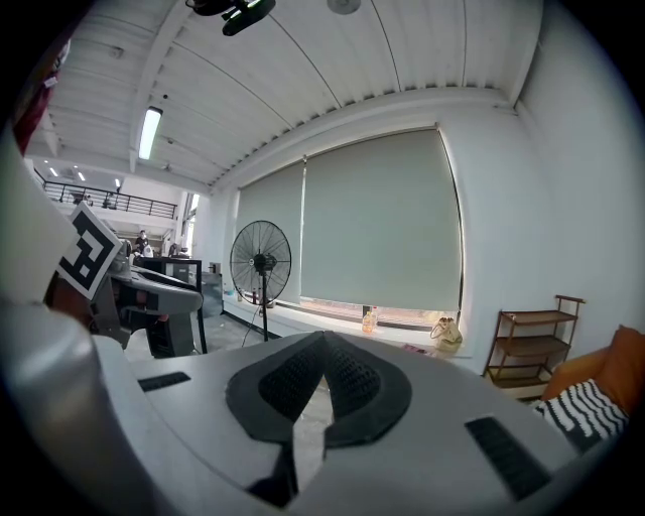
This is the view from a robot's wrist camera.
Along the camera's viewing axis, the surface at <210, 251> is 2.91 m out.
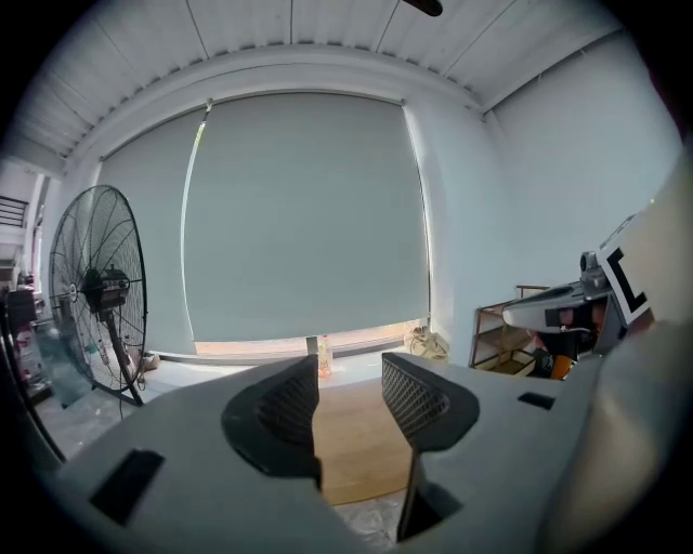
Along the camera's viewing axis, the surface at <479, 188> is 1.01 m out.
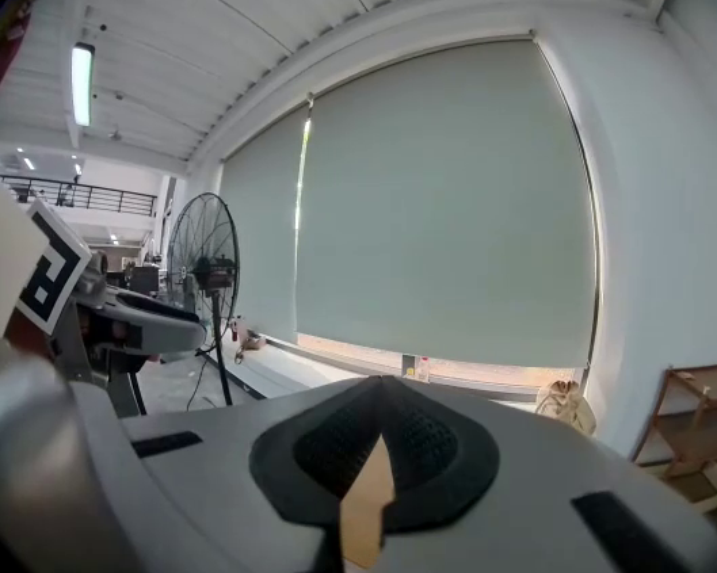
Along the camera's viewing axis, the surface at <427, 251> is 0.94 m out.
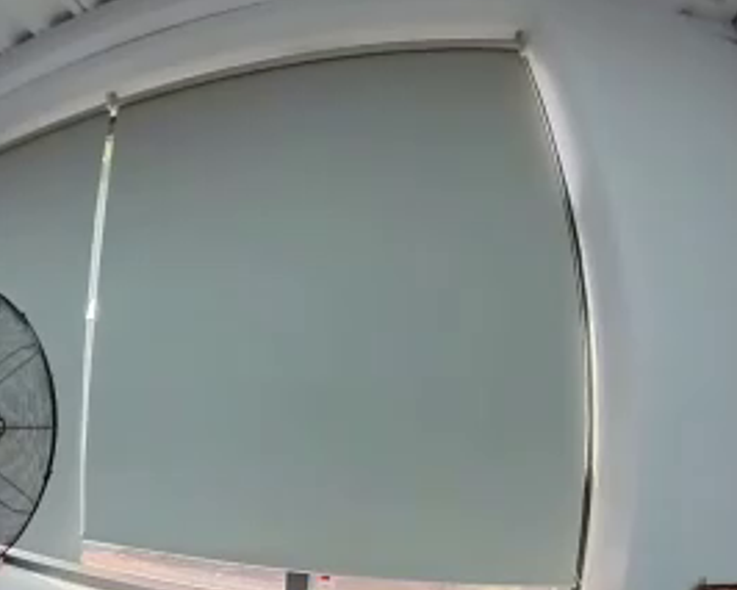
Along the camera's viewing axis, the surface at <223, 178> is 1.56 m out.
